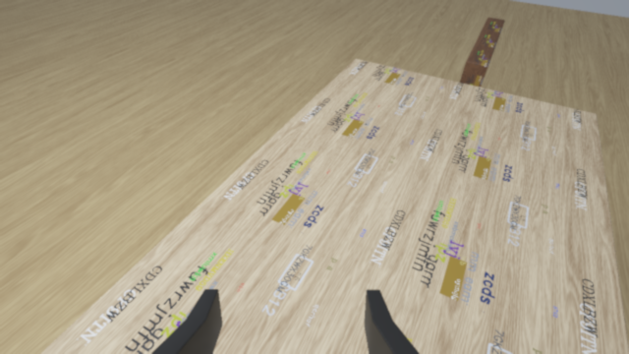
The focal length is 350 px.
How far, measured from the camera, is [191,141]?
178.7 centimetres

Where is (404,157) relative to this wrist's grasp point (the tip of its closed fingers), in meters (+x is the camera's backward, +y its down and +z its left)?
(-0.517, -0.090, -0.180)

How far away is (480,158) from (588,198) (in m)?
0.18

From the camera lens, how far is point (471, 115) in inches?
30.49

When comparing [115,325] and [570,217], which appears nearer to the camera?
[115,325]

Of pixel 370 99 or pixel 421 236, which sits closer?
pixel 421 236

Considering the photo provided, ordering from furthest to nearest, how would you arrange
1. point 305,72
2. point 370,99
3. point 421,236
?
point 305,72 → point 370,99 → point 421,236

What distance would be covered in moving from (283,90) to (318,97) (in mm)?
1429

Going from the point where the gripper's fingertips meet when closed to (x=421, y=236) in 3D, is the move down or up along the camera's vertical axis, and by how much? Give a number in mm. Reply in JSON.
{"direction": "down", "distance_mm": 36}

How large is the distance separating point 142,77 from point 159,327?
2269 mm

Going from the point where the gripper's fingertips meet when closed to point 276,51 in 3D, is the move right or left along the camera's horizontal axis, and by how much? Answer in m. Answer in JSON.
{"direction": "left", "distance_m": 0.278}

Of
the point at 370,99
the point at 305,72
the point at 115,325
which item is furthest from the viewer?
the point at 305,72

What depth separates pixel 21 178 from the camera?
156.1 centimetres

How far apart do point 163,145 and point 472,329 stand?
1682mm

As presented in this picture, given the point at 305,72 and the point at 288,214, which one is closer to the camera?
the point at 288,214

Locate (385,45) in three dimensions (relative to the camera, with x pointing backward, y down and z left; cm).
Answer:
(-275.5, -104.1, -56.5)

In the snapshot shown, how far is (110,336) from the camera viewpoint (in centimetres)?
40.6

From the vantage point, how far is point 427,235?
52.3 cm

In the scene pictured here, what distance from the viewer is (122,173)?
1596 millimetres

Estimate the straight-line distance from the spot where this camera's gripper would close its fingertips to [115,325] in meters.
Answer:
0.38

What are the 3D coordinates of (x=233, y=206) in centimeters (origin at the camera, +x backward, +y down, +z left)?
(-56.1, 4.7, 13.1)

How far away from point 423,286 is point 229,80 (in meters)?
2.11

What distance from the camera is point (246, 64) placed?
8.083 ft

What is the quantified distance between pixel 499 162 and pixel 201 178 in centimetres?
126.6

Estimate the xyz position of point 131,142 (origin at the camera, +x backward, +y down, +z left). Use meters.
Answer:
(-1.773, -0.178, 0.936)

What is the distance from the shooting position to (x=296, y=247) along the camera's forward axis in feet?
1.65

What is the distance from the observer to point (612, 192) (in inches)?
61.33
